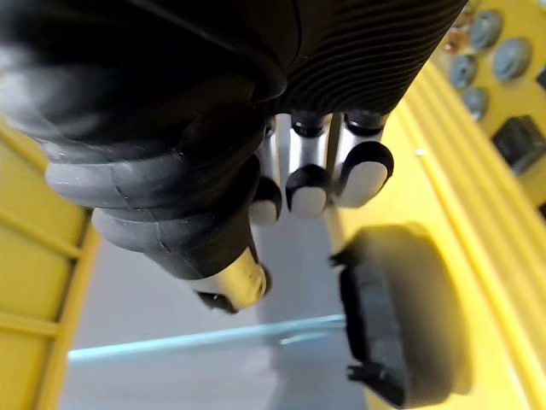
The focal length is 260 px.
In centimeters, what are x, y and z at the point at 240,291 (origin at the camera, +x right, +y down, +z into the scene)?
(-1.1, 3.3, 11.3)

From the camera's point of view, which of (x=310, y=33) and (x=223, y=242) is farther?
(x=223, y=242)

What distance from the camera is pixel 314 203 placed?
0.130 meters

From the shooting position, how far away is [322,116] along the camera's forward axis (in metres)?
0.106

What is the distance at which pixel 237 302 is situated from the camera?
0.387ft

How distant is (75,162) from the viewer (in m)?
0.057

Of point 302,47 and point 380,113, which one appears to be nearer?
point 302,47

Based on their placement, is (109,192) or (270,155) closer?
(109,192)

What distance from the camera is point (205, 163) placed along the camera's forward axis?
2.47 inches

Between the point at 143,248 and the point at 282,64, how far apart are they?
0.066 m

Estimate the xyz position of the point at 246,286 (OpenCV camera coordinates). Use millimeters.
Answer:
(-8, 31, 114)

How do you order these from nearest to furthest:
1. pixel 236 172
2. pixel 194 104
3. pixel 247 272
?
1. pixel 194 104
2. pixel 236 172
3. pixel 247 272

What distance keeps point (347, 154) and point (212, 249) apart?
2.91 inches

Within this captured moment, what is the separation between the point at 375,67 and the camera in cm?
7.5

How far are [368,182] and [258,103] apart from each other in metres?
0.069

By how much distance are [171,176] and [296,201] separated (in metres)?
0.076

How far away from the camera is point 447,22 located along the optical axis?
0.242 ft

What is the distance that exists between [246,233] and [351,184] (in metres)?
0.057

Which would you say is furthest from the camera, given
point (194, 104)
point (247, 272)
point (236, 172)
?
point (247, 272)

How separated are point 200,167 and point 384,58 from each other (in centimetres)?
6.0

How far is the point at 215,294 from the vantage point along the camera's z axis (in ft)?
0.352

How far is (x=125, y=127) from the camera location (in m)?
0.049

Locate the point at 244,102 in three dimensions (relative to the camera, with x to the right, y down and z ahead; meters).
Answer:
(-0.005, -0.028, 0.064)
